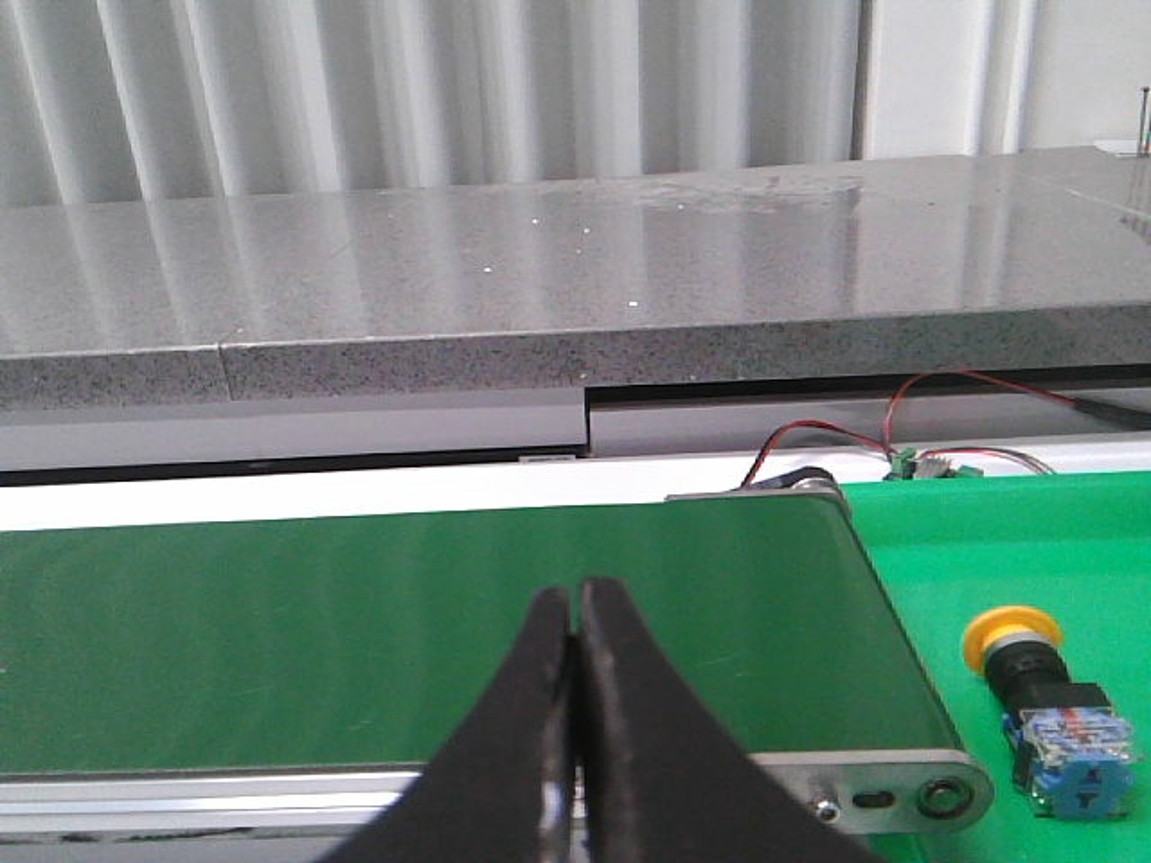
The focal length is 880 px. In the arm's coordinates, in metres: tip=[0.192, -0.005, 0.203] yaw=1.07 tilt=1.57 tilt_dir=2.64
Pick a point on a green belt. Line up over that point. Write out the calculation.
Green belt: pixel (360, 612)
Where the gripper would land: below the picture
Offset right in the picture ≈ -0.091 m
Offset up in the picture ≈ 0.186 m
Picture right, in the arm's axes = (cos(yaw), sin(yaw)) = (cos(1.07), sin(1.07)) = (0.480, 0.877)
Picture up, in the arm's axes = (-sin(yaw), cos(yaw)) = (-0.877, 0.480)
Move = offset right × picture right + offset up × picture up = -0.091 × (0.480, 0.877) + 0.186 × (-0.877, 0.480) = (-0.207, 0.009) m
Goal = tip + move = (0.192, -0.005) + (-0.207, 0.009) = (-0.015, 0.004) m
Length of the move = √((-0.207)² + 0.009²) = 0.207 m
Lined up already (within 0.02 m)? 0.207 ≥ 0.02, so no
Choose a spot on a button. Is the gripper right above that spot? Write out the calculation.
Button: pixel (1047, 693)
Where the gripper would land: below the picture
Offset right in the picture ≈ 0.158 m
Offset up in the picture ≈ 0.171 m
Picture right, in the arm's axes = (cos(yaw), sin(yaw)) = (cos(1.07), sin(1.07)) = (0.480, 0.877)
Picture up, in the arm's axes = (-sin(yaw), cos(yaw)) = (-0.877, 0.480)
Move = offset right × picture right + offset up × picture up = 0.158 × (0.480, 0.877) + 0.171 × (-0.877, 0.480) = (-0.074, 0.221) m
Goal = tip + move = (0.192, -0.005) + (-0.074, 0.221) = (0.118, 0.216) m
Length of the move = √((-0.074)² + 0.221²) = 0.233 m
Lined up (within 0.02 m)? 0.233 ≥ 0.02, so no
